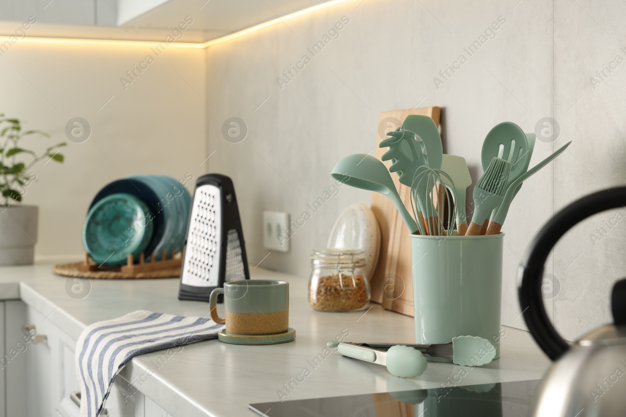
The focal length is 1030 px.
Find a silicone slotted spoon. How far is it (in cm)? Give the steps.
Position in the image: (507, 149)
Edge pixels: (483, 233), (508, 122)
Apparent span = sqrt((508 - 483)^2 + (233 - 122)^2) = 114 px
Physical span ≈ 15.0 cm
Distance from the camera = focal length * physical span / apparent span = 1030 * 15.0 / 114 = 135.5 cm
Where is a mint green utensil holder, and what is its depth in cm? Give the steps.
Position in the image: (457, 288)
Edge pixels: (450, 360), (456, 235)
Apparent span = sqrt((456 - 450)^2 + (360 - 235)^2) = 125 px
Physical span ≈ 16.5 cm
Distance from the camera = focal length * physical span / apparent span = 1030 * 16.5 / 125 = 136.0 cm
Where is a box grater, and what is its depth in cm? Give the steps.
Position in the image: (212, 240)
Edge pixels: (206, 300), (220, 174)
Apparent span = sqrt((220 - 206)^2 + (300 - 174)^2) = 127 px
Physical span ≈ 23.1 cm
Distance from the camera = focal length * physical span / apparent span = 1030 * 23.1 / 127 = 187.3 cm
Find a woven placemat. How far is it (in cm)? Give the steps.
Position in the image: (112, 274)
Edge pixels: (52, 271), (180, 274)
Apparent span = sqrt((180 - 52)^2 + (274 - 271)^2) = 128 px
Physical span ≈ 26.3 cm
Distance from the camera = focal length * physical span / apparent span = 1030 * 26.3 / 128 = 211.6 cm
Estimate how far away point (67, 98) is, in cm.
247.1
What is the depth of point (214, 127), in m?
2.579
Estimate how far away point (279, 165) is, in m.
2.214
